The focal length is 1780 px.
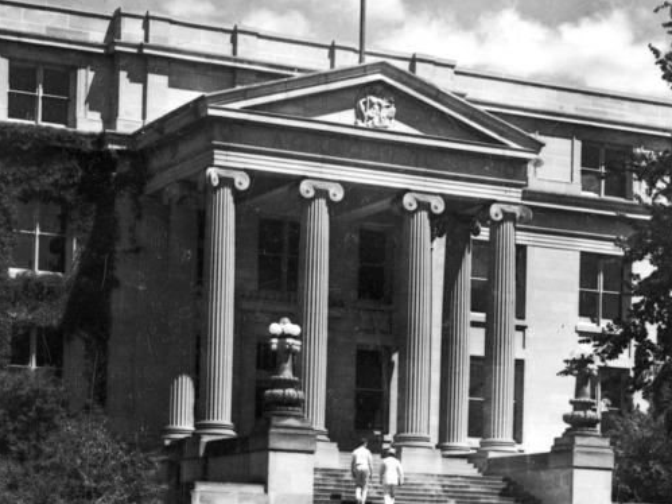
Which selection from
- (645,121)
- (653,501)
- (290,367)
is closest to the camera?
(290,367)

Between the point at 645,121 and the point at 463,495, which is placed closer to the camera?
the point at 463,495

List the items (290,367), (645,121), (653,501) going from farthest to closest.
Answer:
(645,121), (653,501), (290,367)

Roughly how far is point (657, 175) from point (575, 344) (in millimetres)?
18601

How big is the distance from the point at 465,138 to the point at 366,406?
9047mm

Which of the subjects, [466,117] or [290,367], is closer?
[290,367]

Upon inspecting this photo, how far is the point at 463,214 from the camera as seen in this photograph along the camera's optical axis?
4993cm

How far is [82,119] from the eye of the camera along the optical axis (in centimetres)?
5024

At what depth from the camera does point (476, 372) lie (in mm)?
55135

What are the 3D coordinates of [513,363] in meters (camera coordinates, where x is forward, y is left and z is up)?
(50.34, -5.02, -3.14)

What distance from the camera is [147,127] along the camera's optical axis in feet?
160

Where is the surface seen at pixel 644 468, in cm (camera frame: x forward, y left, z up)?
(4740, -821, -575)

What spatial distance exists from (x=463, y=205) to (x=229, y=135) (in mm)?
7479

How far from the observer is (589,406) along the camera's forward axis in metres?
43.6

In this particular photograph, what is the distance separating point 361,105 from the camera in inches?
1860

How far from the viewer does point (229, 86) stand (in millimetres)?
51540

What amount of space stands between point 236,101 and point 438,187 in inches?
249

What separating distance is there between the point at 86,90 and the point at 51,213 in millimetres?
3676

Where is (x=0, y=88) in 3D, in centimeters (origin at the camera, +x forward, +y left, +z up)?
(4969, 935, 456)

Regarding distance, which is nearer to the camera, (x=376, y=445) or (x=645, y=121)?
(x=376, y=445)

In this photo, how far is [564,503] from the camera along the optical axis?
42.9 meters

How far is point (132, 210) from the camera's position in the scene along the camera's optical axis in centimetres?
5004

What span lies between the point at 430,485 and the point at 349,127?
9615 mm
